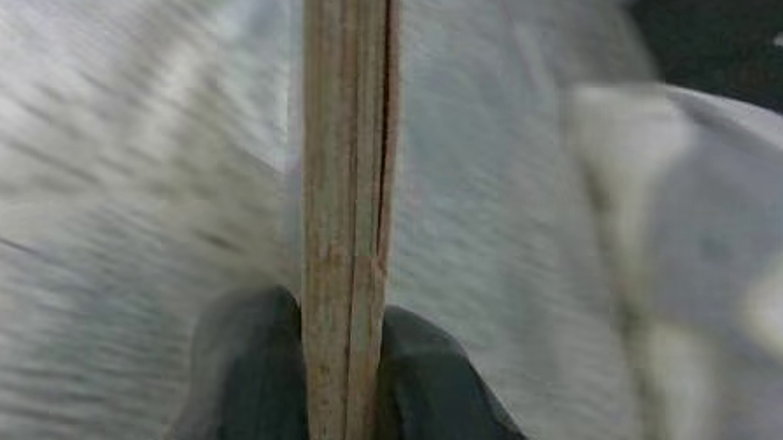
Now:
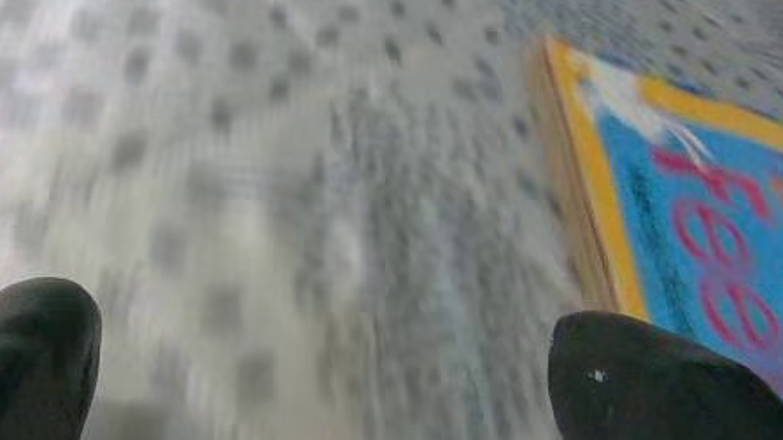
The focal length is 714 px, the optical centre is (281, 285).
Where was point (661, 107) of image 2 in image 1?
hidden
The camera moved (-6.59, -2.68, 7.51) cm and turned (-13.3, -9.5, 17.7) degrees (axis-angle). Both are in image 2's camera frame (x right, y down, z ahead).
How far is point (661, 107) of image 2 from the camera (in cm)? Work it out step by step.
In image 1: hidden, so can't triangulate
Depth by eye: about 21.2 cm
